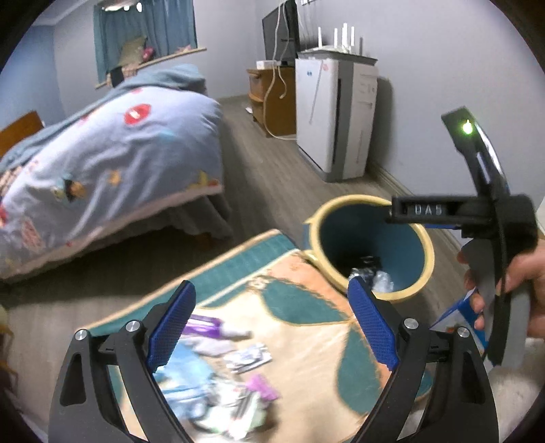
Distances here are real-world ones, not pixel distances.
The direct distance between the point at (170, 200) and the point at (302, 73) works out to 844 mm.
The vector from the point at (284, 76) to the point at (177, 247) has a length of 1160 mm.
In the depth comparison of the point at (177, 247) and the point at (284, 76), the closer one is the point at (177, 247).
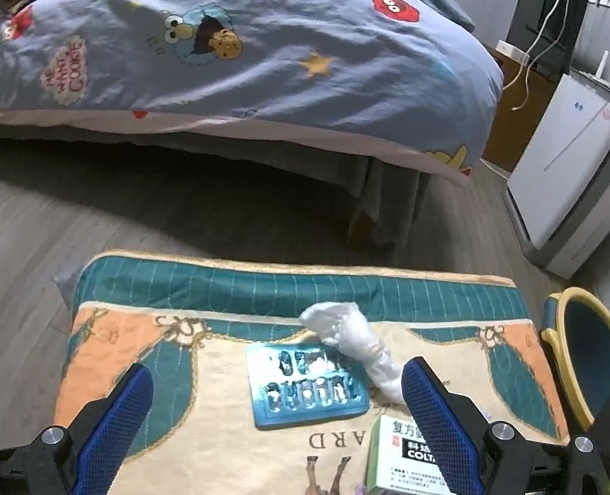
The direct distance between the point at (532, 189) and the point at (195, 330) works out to 1105 mm.
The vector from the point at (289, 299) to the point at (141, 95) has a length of 479 mm.
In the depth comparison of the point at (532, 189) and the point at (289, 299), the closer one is the point at (289, 299).
